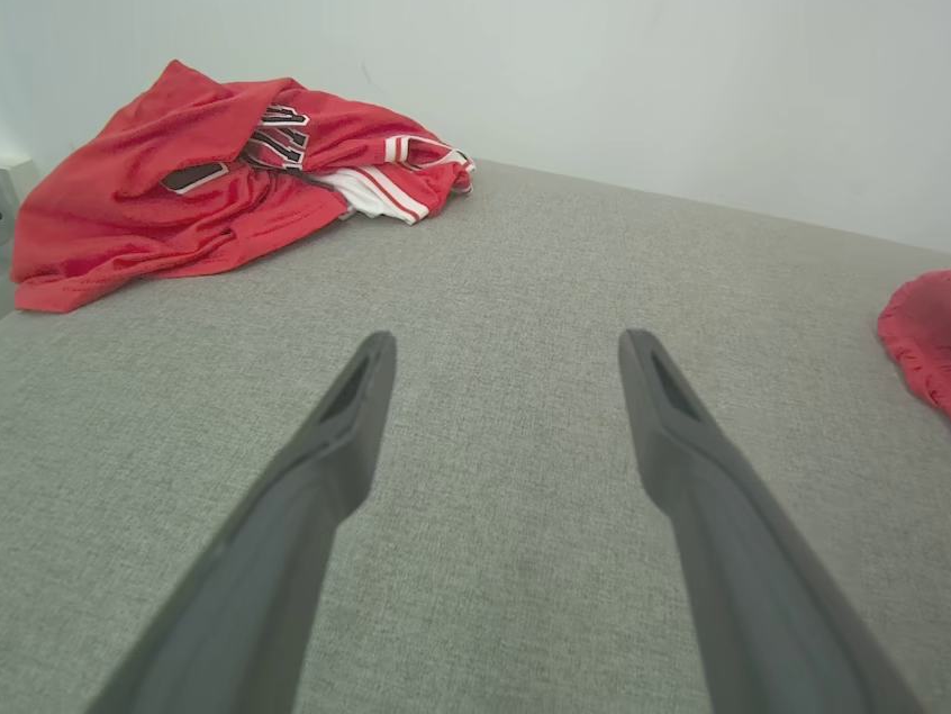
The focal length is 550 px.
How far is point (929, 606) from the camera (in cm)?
19.3
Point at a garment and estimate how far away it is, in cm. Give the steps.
Position in the image: (223, 166)
Endpoints: (20, 211), (399, 115)
Apparent size = √((399 − 20)² + (211 − 115)²) = 391 px
Actual size ≈ 24.5 cm
Depth = focal length × actual size ÷ apparent size = 550 × 24.5 ÷ 391 = 34.5 cm
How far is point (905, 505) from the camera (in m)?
0.22
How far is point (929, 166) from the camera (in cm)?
58.3
